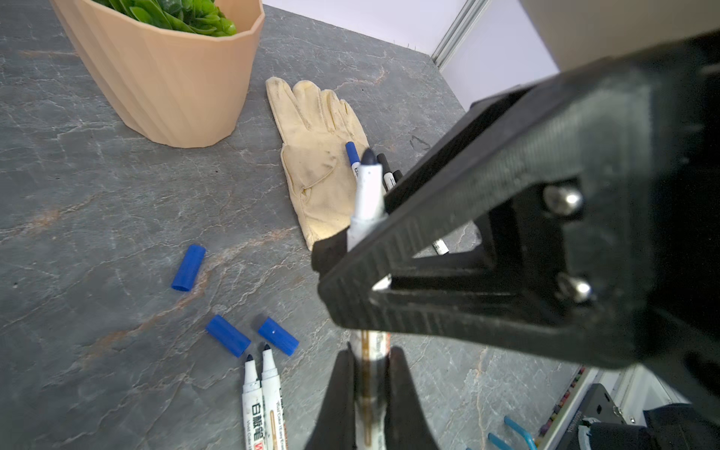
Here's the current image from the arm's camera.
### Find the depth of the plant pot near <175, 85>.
Seen from the camera, the plant pot near <175, 85> lies at a depth of 19.0 centimetres.

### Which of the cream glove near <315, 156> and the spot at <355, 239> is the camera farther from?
As for the cream glove near <315, 156> and the spot at <355, 239>, the farther away is the cream glove near <315, 156>.

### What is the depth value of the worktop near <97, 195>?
Relative to the camera, the worktop near <97, 195> sits at a depth of 20.7 centimetres.

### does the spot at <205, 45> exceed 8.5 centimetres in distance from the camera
Yes.

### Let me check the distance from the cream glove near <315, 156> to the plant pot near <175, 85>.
A string stretched from the cream glove near <315, 156> to the plant pot near <175, 85> would measure 15.3 centimetres.

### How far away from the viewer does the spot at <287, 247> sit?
Measured from the camera, the spot at <287, 247> is 26.0 centimetres away.

